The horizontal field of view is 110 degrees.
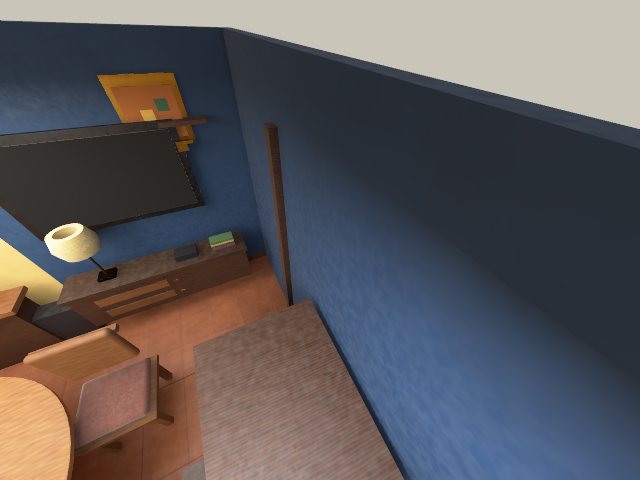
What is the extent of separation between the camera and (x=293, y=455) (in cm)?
114.9

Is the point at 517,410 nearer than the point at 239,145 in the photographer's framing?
Yes

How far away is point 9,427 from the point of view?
172.0 centimetres

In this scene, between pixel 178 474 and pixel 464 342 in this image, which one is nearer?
pixel 464 342

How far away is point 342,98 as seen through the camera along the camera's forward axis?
0.73 m

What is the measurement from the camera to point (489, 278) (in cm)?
46.2

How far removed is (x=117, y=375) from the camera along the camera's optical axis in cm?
214.4

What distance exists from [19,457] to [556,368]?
123.30 inches

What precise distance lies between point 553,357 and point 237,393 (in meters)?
1.47

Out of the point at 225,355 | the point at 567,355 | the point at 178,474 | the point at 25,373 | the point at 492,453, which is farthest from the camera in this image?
the point at 25,373

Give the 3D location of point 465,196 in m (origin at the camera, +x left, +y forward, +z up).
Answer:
(-0.295, 0.457, 0.088)

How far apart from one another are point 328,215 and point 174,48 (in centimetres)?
215.2

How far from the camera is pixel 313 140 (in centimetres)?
100.5

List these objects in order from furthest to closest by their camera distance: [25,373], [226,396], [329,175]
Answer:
[25,373] → [226,396] → [329,175]

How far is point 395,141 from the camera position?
0.58 metres

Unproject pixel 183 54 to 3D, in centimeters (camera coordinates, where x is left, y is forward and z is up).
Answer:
(119.4, 197.0, 162.3)

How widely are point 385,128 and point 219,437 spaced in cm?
162.2

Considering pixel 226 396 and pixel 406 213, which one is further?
pixel 226 396

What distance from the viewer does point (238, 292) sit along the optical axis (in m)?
3.51

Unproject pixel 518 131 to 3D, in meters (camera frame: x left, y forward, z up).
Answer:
(-0.309, 0.351, 0.169)

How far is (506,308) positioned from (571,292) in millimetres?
114

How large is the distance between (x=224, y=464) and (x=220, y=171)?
2.65m

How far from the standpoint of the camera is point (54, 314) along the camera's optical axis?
2547mm
